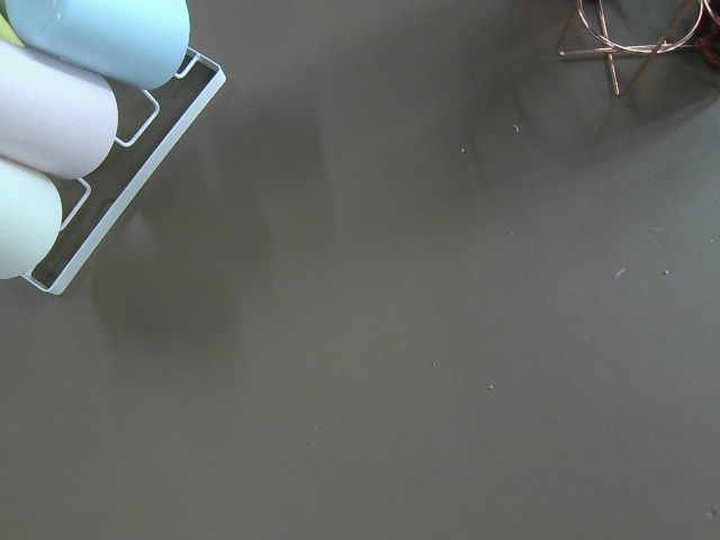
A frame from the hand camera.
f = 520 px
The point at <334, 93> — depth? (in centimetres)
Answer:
The range from the camera to the point at <334, 93> is 43.5 centimetres.
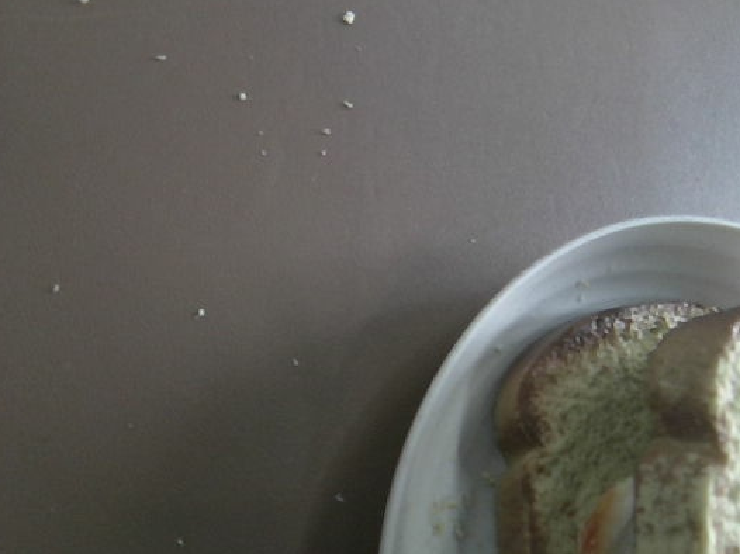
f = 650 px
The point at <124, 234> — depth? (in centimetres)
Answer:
The range from the camera to the point at <124, 234> is 16.3 centimetres.
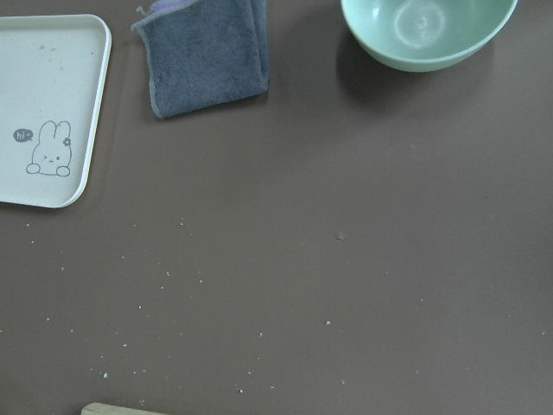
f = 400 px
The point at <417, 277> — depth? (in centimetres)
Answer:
The range from the camera to the point at <417, 277> is 34.0 centimetres.
